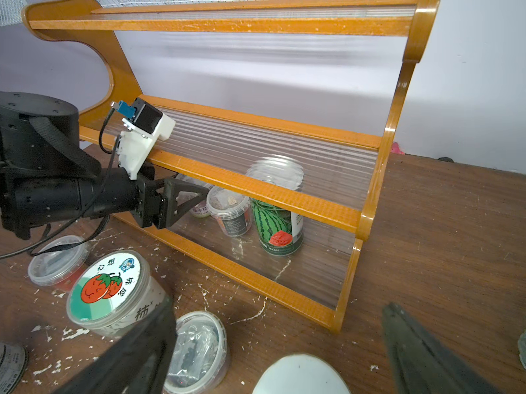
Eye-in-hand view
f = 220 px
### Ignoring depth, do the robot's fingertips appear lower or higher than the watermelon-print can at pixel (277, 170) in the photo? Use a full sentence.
The robot's fingertips are lower in the photo.

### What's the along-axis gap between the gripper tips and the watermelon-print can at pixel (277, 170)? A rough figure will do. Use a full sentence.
Counting only the direction the gripper points, the watermelon-print can at pixel (277, 170) is ahead of the jaw tips by 189 millimeters.

